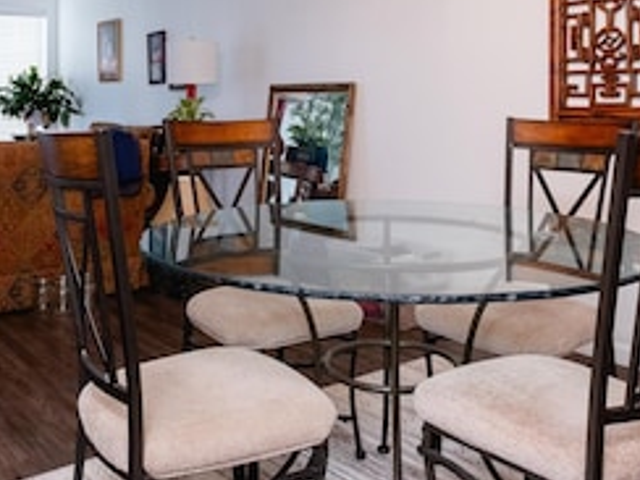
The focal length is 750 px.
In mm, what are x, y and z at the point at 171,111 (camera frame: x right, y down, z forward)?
(-1268, -1108, 6212)

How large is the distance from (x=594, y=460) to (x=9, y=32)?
7910mm

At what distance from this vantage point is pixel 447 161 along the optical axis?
411 cm

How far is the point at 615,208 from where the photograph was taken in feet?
4.75

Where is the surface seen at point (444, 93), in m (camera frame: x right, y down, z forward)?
(0.67, -0.82, 4.07)

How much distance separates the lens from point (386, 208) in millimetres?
3044

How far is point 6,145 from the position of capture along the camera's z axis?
3.89 m

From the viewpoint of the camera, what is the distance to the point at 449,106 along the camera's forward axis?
13.3 ft

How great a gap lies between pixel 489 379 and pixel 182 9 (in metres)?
5.08

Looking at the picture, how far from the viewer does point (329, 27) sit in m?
4.75

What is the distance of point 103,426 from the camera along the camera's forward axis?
5.62ft

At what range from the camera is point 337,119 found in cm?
470

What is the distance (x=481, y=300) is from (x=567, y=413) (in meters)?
0.29

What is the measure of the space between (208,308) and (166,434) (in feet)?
2.90

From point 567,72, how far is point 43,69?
20.9 ft

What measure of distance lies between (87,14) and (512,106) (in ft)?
17.7

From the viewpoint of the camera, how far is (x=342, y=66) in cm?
469

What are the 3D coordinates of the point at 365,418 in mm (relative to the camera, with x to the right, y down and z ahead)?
(162, 655, 3046)
